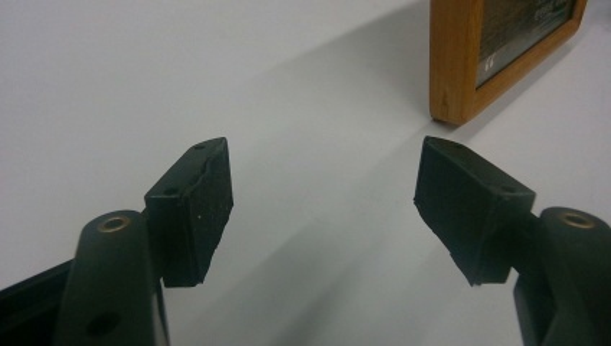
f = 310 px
<question>Estimate how far from the lens the point at column 402, row 299 is. Give it in cm. Number only.</question>
<answer>11.9</answer>
<question>In terms of distance from the camera, does the point at column 271, row 142 exceed the point at column 134, row 218?</question>
<answer>yes</answer>
<question>depth from camera for the point at column 476, row 218
Give it in cm. Number only.</question>
<answer>7.7</answer>
<question>What's the distance to the point at column 296, row 136 from the camera position, in cm? Number only.</question>
<answer>16.5</answer>
<question>Depth reading at the point at column 100, row 94, in cm? Number only.</question>
<answer>17.2</answer>
